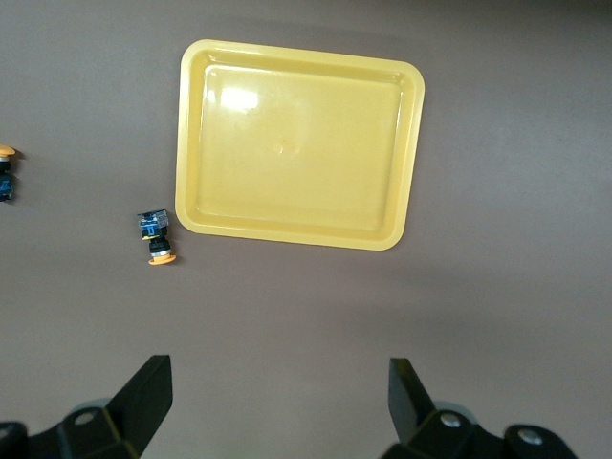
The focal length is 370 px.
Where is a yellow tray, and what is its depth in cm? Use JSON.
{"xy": [297, 144], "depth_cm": 54.4}
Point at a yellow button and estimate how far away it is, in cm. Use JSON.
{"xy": [156, 236], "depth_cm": 53.8}
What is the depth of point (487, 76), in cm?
52.7
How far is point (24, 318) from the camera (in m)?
0.591
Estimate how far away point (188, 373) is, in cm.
61.0
